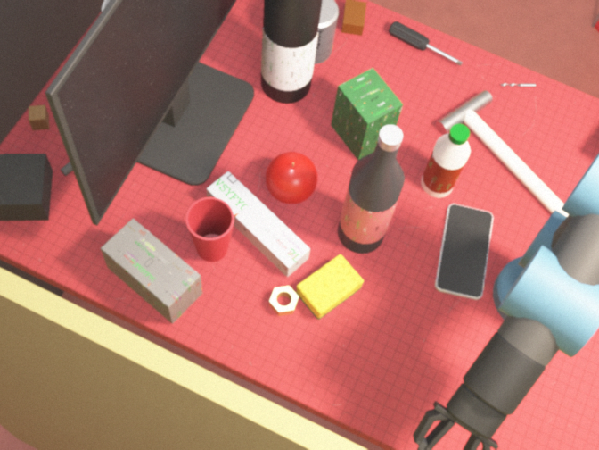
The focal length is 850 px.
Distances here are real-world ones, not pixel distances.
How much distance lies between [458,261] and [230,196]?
375mm

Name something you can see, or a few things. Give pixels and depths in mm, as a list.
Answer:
- sponge (329, 287): 1285 mm
- phone (464, 252): 1352 mm
- box (364, 112): 1321 mm
- nut (283, 293): 1299 mm

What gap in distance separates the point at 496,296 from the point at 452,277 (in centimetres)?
7.5

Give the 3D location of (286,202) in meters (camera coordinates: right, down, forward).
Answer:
(-0.020, -0.036, 1.341)

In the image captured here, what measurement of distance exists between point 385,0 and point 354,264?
1656mm

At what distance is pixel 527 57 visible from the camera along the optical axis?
2.717m

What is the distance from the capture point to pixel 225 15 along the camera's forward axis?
1.390 metres

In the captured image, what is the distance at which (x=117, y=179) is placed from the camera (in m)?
1.223

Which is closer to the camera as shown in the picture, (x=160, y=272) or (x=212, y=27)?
(x=160, y=272)

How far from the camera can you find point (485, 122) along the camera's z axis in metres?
1.469

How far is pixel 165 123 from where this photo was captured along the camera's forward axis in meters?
1.415

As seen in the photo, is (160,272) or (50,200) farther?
(50,200)

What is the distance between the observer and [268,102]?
1.458m

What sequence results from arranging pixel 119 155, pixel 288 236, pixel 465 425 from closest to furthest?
pixel 465 425, pixel 119 155, pixel 288 236

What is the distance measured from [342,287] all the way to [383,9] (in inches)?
22.38

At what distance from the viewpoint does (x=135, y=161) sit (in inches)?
49.82

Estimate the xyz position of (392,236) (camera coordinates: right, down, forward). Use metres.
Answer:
(0.150, 0.018, 1.365)

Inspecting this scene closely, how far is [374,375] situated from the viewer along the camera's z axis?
4.152 feet
